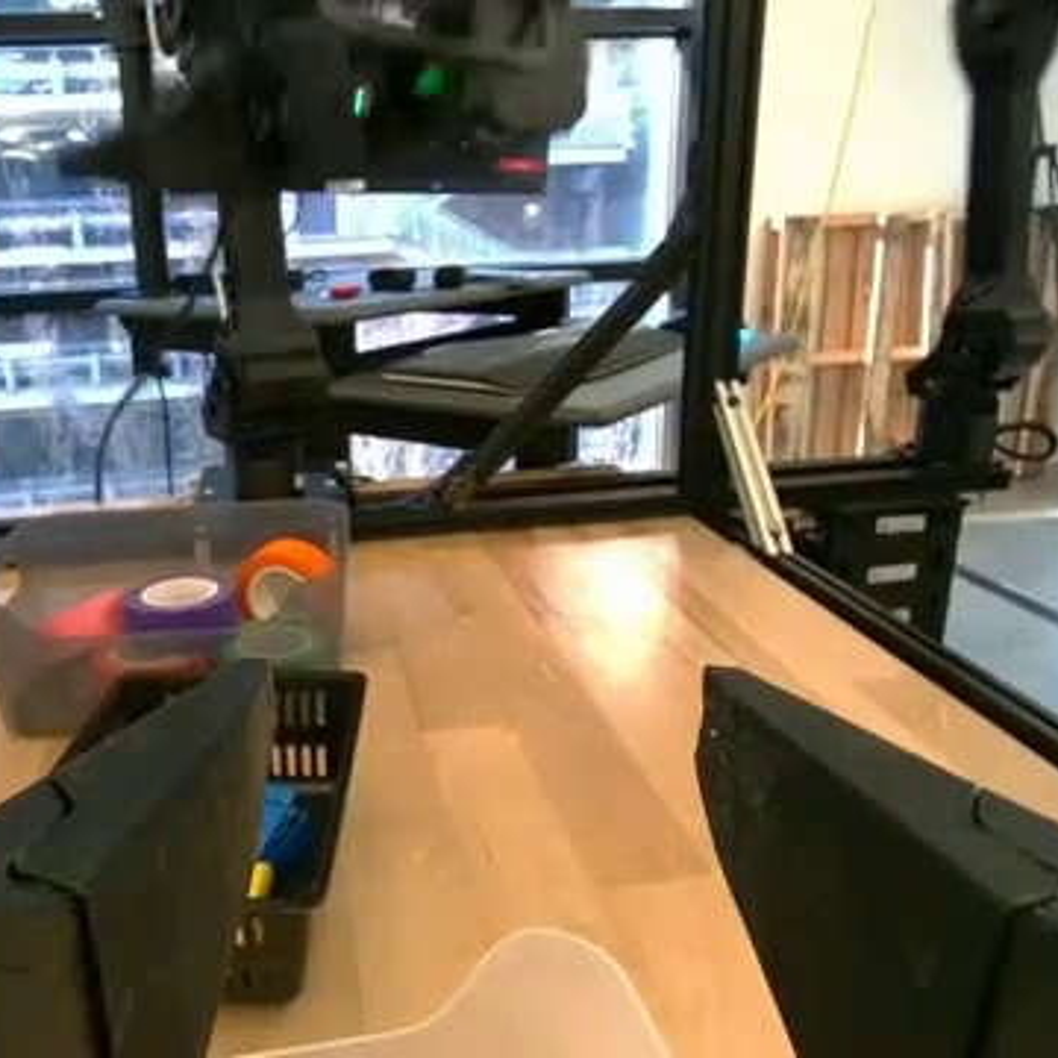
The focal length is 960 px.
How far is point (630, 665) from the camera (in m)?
0.543
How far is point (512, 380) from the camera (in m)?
0.964
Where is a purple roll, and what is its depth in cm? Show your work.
Location: (177, 603)
Opposite edges: (124, 605), (236, 605)
Apparent size = 236 - 124 = 112 px
Actual size: about 6.0 cm
Distance from the camera = focal length * actual size / apparent size = 960 * 6.0 / 112 = 51.4 cm
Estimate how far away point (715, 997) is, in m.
0.312
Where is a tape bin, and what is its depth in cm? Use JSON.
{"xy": [77, 556], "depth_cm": 59.5}
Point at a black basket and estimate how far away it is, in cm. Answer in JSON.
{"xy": [318, 695], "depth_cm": 42.8}
